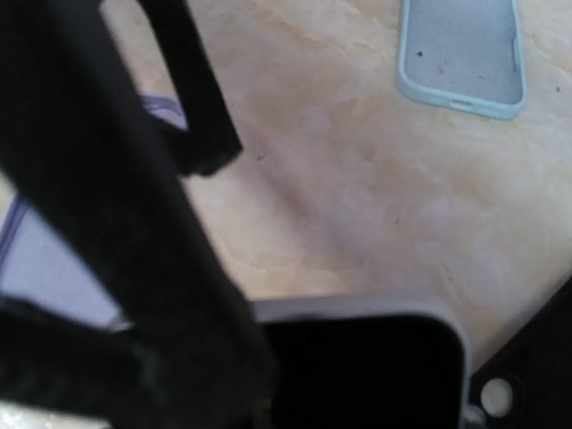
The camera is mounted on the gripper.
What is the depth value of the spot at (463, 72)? ~251 mm
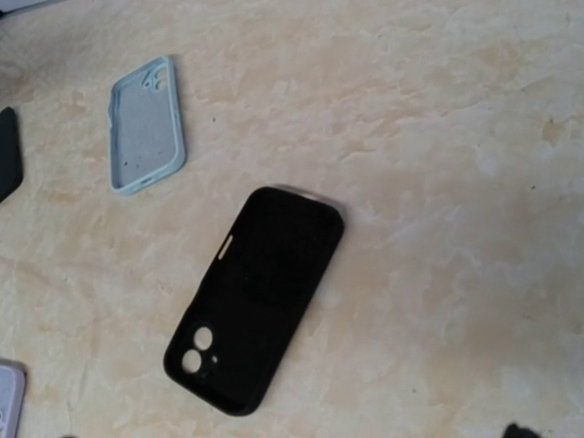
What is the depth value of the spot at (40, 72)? ~564 mm
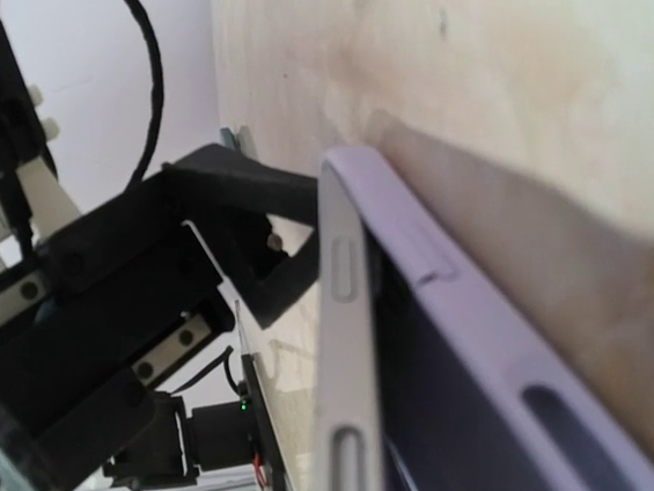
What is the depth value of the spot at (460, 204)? ~99 mm
